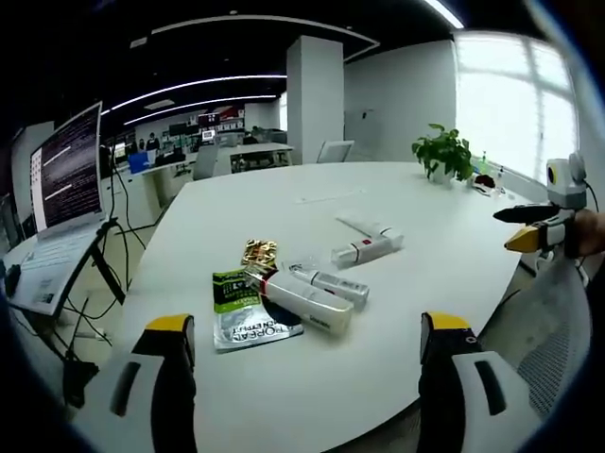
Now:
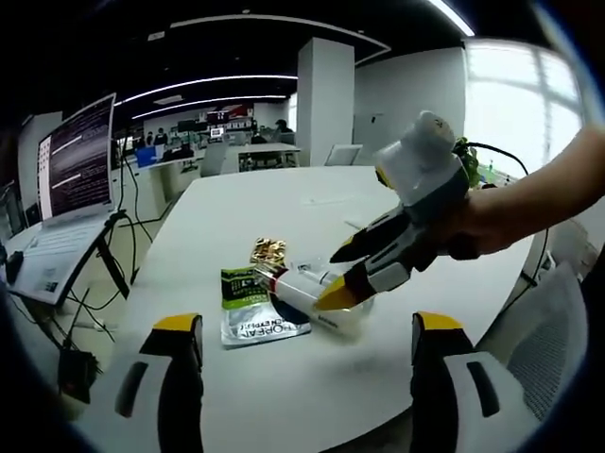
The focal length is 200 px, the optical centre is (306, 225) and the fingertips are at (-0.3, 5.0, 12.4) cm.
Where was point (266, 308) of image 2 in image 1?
[257, 310]
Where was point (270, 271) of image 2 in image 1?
[260, 273]
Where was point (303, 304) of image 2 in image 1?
[294, 305]
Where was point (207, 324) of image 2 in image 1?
[199, 326]
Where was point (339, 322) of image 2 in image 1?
[331, 322]
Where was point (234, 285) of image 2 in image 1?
[226, 288]
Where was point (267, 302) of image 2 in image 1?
[258, 304]
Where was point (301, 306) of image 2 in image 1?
[292, 307]
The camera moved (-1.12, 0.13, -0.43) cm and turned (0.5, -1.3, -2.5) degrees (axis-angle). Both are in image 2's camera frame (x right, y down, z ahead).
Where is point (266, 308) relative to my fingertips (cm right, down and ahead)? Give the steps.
Match in image 1: (257, 310)
Lens distortion: small
With the camera's turn undone = (257, 310) rotated by (-0.5, 1.3, 2.5) degrees = (258, 309)
Parallax in x = 258 - 266 = -8 px, too small to triangulate
Depth ≈ 26.8 cm
Right of the camera ≈ -5.9 cm
Down from the camera ≈ 11.9 cm
Offset = (right, down, depth) - fingertips = (-5.9, 11.9, 26.8) - (-0.3, 5.0, 12.4) = (-5.6, 6.9, 14.4) cm
Between the fingers? no
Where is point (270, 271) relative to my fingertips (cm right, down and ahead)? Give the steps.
Match in image 1: (260, 273)
Lens distortion: small
With the camera's turn undone = (260, 273) rotated by (-0.5, 1.3, 2.5) degrees = (263, 273)
Parallax in x = 263 - 270 = -7 px, too small to triangulate
Depth ≈ 29.9 cm
Right of the camera ≈ -5.6 cm
Down from the camera ≈ 7.0 cm
Offset = (right, down, depth) - fingertips = (-5.6, 7.0, 29.9) - (-0.3, 5.0, 12.4) = (-5.3, 2.0, 17.5) cm
Between the fingers? no
